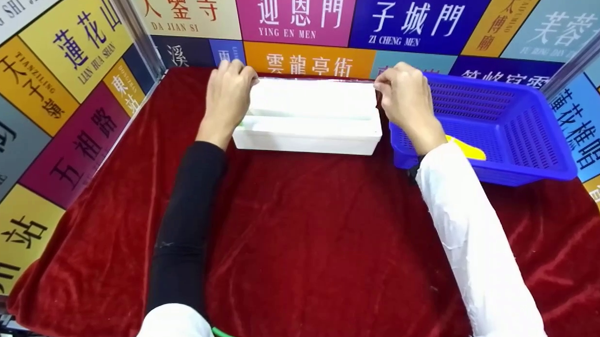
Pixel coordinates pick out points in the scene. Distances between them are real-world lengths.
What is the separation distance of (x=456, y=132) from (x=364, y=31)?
35.8cm

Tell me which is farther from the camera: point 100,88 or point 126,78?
point 126,78

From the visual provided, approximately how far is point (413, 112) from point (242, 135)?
353 mm

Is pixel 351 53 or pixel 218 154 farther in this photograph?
pixel 351 53

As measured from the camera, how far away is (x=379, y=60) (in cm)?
75.1

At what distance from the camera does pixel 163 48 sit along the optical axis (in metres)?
0.78

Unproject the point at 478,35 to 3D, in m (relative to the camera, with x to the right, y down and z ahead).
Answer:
(0.460, -0.342, 0.671)

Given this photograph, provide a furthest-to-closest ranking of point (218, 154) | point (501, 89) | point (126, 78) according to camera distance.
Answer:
point (126, 78), point (501, 89), point (218, 154)

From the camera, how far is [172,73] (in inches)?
30.92

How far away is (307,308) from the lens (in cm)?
43.4

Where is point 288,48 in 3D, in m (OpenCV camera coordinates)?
(-0.034, -0.352, 0.753)

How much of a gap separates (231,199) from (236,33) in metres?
0.48

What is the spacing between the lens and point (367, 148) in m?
0.60

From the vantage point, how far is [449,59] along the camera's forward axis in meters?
0.73

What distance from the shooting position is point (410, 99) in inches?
16.52

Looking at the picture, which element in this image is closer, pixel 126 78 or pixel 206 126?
pixel 206 126

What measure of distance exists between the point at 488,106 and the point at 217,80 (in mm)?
658

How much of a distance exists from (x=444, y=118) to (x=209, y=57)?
0.71m

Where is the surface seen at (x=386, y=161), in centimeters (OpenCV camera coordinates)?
(20.4, -1.6, 60.6)

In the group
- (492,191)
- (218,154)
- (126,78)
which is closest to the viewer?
(218,154)

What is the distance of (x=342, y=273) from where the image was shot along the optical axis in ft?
1.54

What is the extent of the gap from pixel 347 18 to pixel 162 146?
0.57 meters

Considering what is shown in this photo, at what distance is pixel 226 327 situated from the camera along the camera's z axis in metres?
0.42
